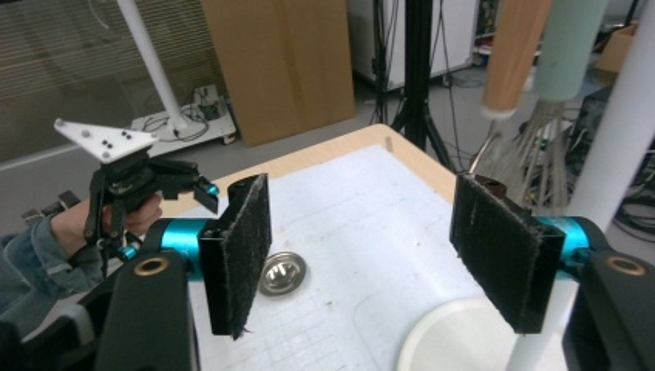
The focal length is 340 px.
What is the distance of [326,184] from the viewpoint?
0.630m

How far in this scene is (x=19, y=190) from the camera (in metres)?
2.029

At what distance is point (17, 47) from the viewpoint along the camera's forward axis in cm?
199.5

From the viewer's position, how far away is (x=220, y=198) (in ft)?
2.126

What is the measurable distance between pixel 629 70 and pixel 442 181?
19.31 inches

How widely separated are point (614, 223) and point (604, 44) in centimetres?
187.6

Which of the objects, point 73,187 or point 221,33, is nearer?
point 221,33

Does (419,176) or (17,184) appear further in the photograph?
(17,184)

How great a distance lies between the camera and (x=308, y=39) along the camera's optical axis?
184.8cm

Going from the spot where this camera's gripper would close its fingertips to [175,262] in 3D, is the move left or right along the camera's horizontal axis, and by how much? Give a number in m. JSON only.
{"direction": "left", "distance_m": 0.039}

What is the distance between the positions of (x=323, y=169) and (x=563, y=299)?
50.0 cm

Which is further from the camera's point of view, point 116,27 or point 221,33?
point 116,27

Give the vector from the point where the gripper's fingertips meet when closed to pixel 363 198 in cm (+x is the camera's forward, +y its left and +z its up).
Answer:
(47.1, -5.4, -1.8)

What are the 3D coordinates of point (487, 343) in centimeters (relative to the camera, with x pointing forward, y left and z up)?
(35.3, -16.9, -16.8)

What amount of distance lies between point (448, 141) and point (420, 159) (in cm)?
130.6

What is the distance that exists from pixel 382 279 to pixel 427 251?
7.9cm

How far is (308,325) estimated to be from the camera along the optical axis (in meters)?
0.411

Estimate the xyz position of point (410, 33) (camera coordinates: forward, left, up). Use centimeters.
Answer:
(134.6, -33.1, 60.9)

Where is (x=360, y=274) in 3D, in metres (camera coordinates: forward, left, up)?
(0.459, -0.045, -0.122)

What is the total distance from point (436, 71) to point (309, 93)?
92.6 centimetres

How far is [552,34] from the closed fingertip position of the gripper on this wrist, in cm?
13.8

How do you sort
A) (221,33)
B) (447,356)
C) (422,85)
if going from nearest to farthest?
(447,356) → (422,85) → (221,33)

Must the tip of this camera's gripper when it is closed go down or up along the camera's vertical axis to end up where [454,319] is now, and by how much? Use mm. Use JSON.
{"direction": "down", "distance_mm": 146}

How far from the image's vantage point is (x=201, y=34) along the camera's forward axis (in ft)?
7.404

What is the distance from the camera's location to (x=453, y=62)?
7.872 feet

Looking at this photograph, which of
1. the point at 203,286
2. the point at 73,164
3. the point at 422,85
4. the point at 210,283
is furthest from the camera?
the point at 73,164

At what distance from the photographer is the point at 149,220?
398 mm
